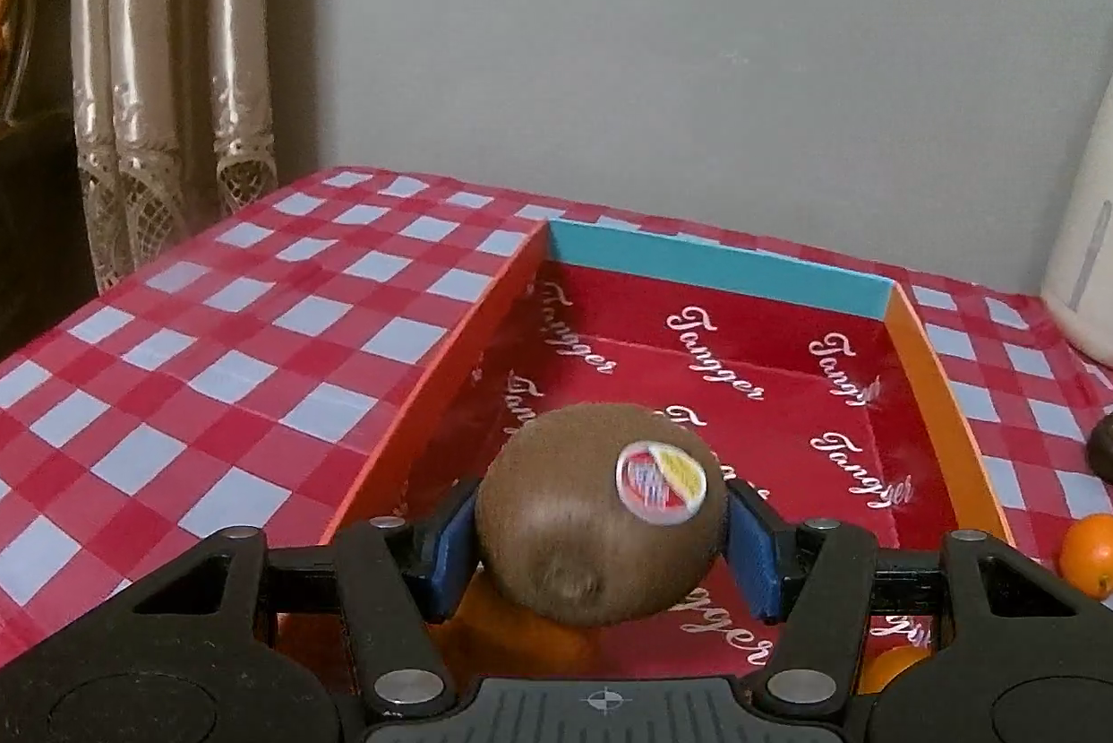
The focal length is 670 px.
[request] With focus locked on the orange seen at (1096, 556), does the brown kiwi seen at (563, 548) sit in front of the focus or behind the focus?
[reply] In front of the focus.
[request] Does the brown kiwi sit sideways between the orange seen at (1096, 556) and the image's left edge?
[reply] Yes.
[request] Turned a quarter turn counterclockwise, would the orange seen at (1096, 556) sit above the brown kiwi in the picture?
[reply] Yes.
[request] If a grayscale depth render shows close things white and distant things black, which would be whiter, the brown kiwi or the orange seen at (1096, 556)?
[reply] The brown kiwi.
